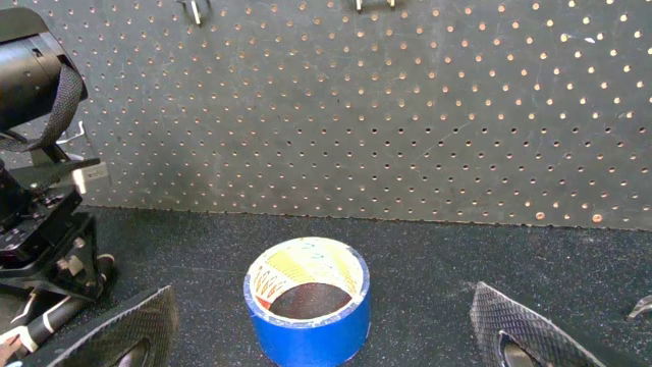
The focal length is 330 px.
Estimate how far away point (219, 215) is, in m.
0.409
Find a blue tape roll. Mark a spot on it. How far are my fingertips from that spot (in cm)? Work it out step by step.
Where the fingertips would meet: pixel (325, 289), depth ≈ 9.9 cm
Blue tape roll: pixel (322, 341), depth ≈ 21.2 cm
Ahead = object depth - fingertip depth = 21.2 - 9.9 = 11.3 cm
Right of the fingertips ≈ -0.1 cm
Down from the fingertips ≈ 6.8 cm
Straight-line distance = √(ahead² + right² + down²) = √(11.3² + (-0.1)² + 6.8²) = 13.2 cm
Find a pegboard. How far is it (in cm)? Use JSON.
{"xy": [453, 111], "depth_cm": 30.9}
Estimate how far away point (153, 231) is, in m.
0.391
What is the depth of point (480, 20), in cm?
27.4
